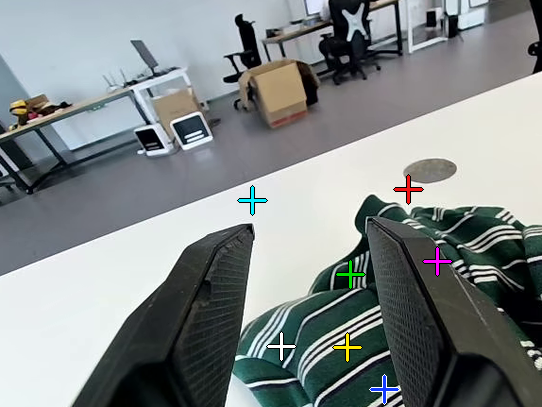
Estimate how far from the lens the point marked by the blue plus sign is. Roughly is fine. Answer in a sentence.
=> The depth of the point marked by the blue plus sign is 5 in.
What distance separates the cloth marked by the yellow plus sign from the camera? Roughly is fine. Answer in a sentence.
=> The cloth marked by the yellow plus sign appears at a camera distance of 6 in.
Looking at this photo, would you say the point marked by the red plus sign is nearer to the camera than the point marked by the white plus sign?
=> no
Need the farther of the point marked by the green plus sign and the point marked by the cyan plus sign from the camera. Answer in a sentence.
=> Between the point marked by the green plus sign and the point marked by the cyan plus sign, the one lying at greater depth is the point marked by the cyan plus sign.
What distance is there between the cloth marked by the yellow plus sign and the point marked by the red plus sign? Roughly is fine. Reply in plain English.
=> Straight-line distance, the cloth marked by the yellow plus sign to the point marked by the red plus sign: 9 in.
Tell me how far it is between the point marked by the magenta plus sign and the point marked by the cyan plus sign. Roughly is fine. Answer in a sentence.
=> A string stretched from the point marked by the magenta plus sign to the point marked by the cyan plus sign would measure 14 in.
